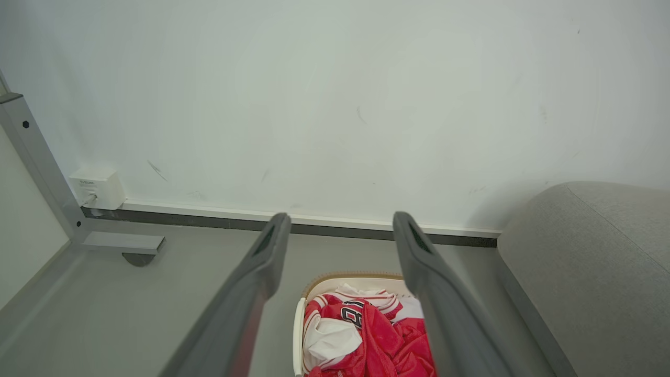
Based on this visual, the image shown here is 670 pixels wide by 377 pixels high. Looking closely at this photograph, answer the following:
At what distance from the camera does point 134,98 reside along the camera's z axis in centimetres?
52.3

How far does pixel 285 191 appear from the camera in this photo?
0.678 m

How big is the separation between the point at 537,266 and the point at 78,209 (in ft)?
3.263

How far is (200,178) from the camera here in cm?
64.4

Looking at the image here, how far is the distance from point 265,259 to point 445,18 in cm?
57.2

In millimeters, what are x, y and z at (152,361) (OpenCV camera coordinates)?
(-336, 296, 453)

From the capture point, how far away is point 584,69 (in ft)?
1.713

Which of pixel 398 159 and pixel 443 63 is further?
pixel 398 159

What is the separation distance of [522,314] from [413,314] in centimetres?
31.0

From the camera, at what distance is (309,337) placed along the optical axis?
0.389 m

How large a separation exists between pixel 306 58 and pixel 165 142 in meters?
0.378

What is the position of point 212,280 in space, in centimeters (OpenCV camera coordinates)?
(-29.0, 19.0, 60.0)

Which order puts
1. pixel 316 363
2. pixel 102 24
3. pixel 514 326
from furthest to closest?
pixel 514 326
pixel 102 24
pixel 316 363

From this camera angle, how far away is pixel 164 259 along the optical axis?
0.624 m

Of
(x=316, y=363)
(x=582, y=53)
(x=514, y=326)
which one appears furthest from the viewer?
(x=514, y=326)

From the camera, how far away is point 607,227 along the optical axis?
44.1 centimetres

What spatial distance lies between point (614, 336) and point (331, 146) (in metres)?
0.620

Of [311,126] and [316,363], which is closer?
[316,363]

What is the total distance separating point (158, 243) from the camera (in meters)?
0.569

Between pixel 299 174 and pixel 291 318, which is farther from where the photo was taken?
pixel 299 174

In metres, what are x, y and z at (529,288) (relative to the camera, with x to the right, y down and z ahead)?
(0.434, 0.195, 0.557)

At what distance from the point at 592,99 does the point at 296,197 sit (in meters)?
0.746

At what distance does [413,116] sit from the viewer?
1.883 ft
